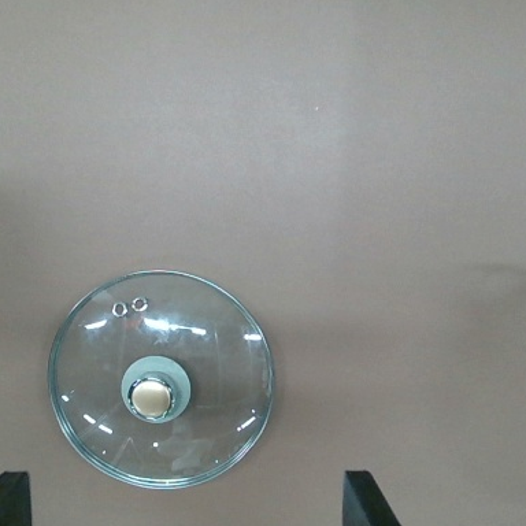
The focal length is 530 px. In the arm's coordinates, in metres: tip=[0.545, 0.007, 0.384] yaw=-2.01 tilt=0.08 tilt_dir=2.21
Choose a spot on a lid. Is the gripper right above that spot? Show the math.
Lid: at (159, 381)
Where the gripper would land: (226, 282)
Error right in the image ≈ -0.064 m
Error up in the image ≈ -0.084 m
Image right, in the arm's axes = (cos(yaw), sin(yaw)) = (cos(-2.01), sin(-2.01)) = (-0.425, -0.905)
Image up, in the arm's axes = (-sin(yaw), cos(yaw)) = (0.905, -0.425)
Move = error right * image right + error up * image up = -0.064 * (-0.425, -0.905) + (-0.084) * (0.905, -0.425) = (-0.049, 0.094) m
Target = tip + move = (0.545, 0.007) + (-0.049, 0.094) = (0.496, 0.101) m
Distance to move = sqrt((-0.049)^2 + 0.094^2) = 0.106 m
Lined up (within 0.02 m)? 0.106 >= 0.02, so no
